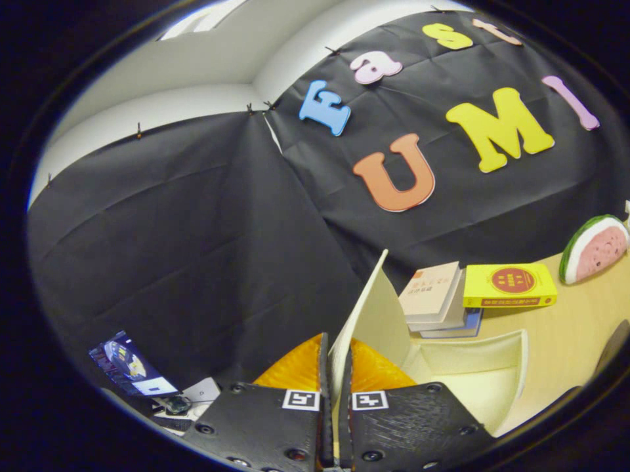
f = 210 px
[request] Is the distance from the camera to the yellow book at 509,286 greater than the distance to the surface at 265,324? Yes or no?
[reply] No
